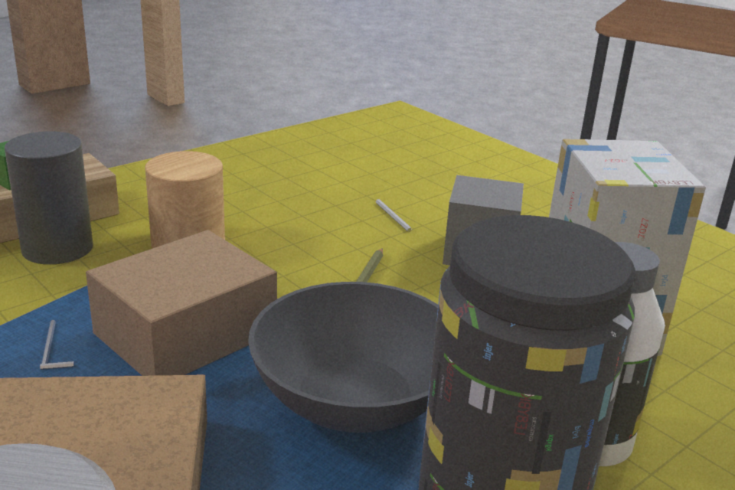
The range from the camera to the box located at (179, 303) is 0.49 meters.
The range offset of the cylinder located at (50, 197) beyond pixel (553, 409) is 0.25 meters.
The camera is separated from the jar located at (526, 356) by 0.33 meters.
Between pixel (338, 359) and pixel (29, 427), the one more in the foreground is pixel (29, 427).
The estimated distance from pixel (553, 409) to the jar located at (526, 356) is 0.03 meters.
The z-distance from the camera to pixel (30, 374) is 0.49 meters.
